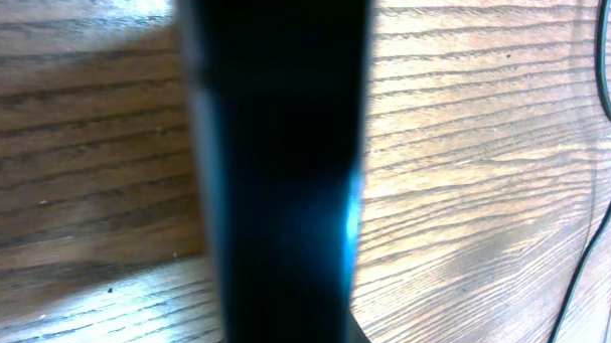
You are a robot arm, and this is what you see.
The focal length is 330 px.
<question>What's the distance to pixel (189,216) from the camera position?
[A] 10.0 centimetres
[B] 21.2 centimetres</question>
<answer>[A] 10.0 centimetres</answer>
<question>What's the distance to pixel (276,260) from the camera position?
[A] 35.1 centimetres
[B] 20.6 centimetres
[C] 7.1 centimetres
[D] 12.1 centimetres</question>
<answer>[D] 12.1 centimetres</answer>
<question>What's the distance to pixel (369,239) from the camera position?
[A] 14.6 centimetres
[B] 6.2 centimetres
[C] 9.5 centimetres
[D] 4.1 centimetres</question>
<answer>[A] 14.6 centimetres</answer>
